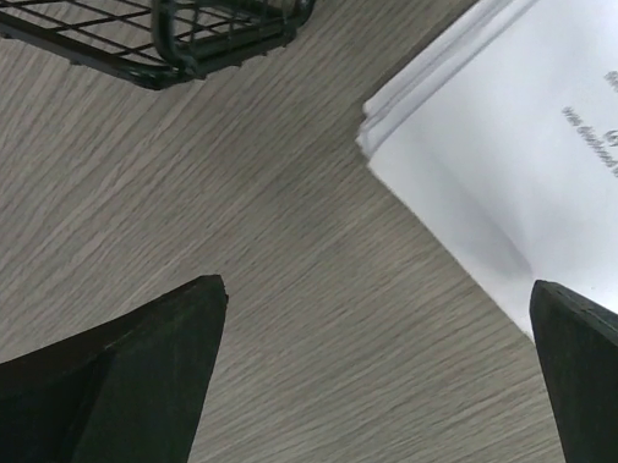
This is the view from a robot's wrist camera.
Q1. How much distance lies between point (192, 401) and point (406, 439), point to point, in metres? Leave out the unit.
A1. 0.111

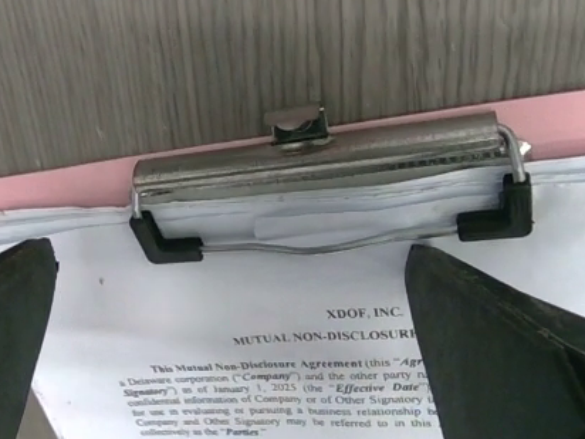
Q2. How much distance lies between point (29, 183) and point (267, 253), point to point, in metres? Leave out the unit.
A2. 0.073

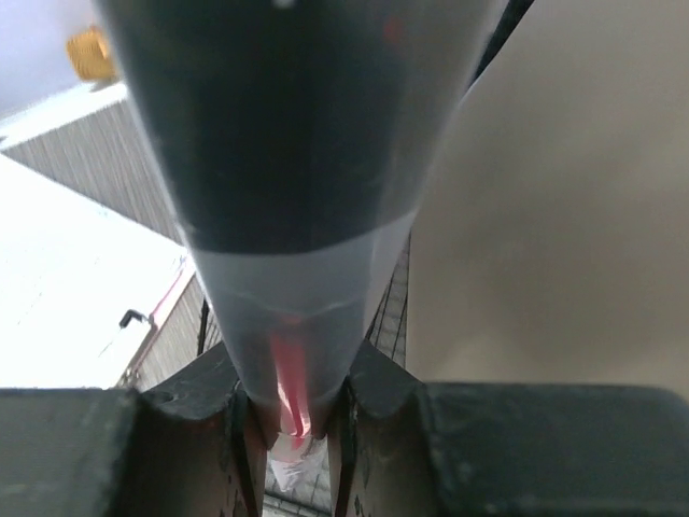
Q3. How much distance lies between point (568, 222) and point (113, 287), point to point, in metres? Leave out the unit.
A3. 0.327

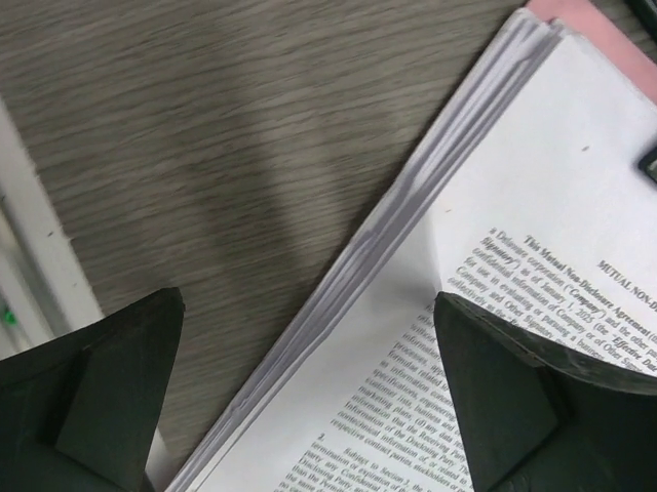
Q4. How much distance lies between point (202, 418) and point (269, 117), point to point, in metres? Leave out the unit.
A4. 0.115

